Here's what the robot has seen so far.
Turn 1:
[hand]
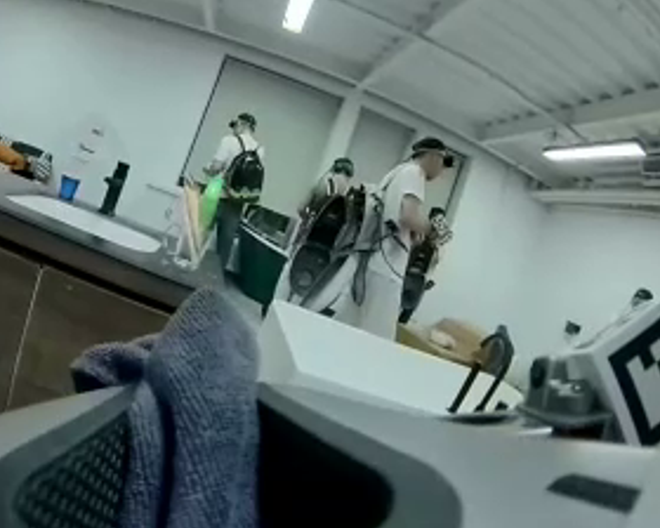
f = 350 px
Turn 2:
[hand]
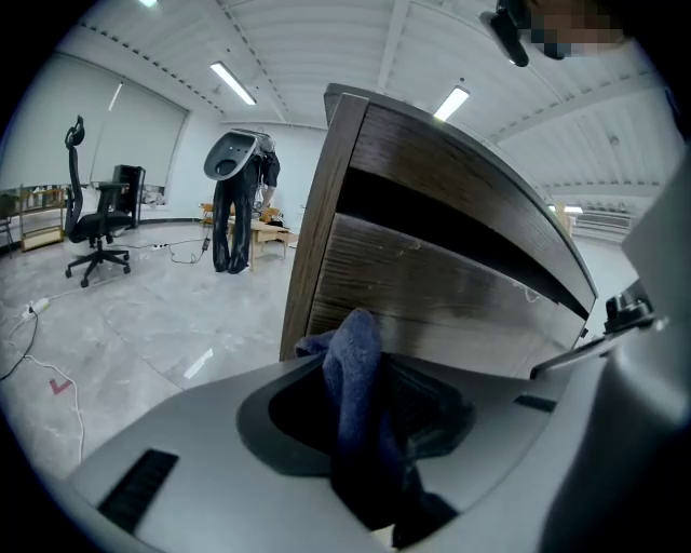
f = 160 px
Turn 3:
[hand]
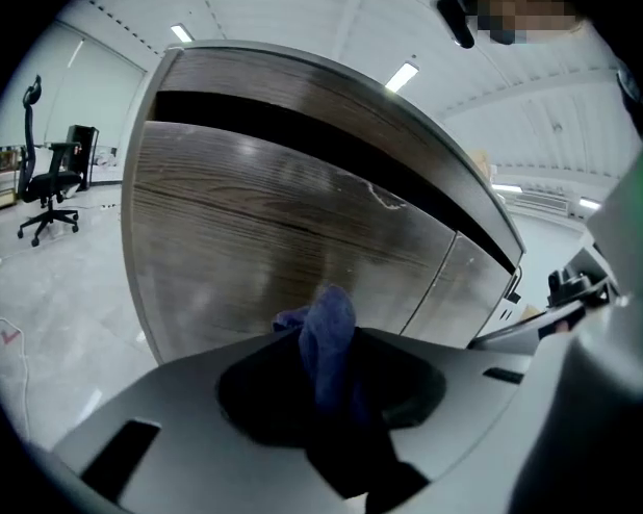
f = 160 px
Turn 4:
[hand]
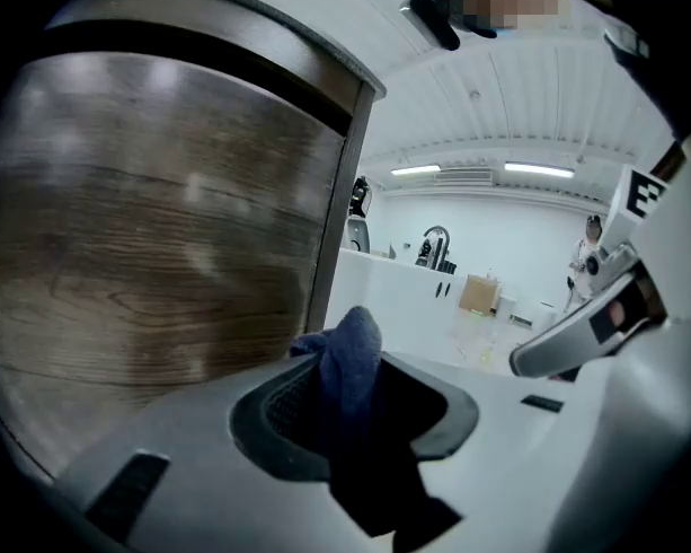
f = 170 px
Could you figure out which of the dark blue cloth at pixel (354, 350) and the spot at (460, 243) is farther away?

the spot at (460, 243)

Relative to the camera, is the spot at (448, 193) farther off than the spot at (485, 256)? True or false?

true

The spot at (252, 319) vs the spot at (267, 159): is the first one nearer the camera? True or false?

false

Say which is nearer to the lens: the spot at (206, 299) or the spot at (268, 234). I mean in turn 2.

the spot at (206, 299)

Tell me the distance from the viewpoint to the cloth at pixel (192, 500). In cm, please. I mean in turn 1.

around 8 centimeters

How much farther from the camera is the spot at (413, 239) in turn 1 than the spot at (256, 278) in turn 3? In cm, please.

205 centimeters

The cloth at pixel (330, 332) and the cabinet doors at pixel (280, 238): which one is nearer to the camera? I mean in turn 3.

the cloth

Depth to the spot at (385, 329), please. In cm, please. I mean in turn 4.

around 70 centimeters

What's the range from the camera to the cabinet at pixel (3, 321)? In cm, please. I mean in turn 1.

around 58 centimeters

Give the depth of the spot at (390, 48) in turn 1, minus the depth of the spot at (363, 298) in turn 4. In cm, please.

290 centimeters

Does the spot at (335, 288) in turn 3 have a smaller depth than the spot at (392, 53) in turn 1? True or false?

true

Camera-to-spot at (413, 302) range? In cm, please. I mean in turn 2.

around 12 centimeters

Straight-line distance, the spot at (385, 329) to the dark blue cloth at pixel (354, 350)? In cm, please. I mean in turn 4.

around 66 centimeters

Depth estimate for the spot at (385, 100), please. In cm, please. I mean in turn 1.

around 446 centimeters

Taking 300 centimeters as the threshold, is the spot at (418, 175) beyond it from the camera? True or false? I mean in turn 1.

false

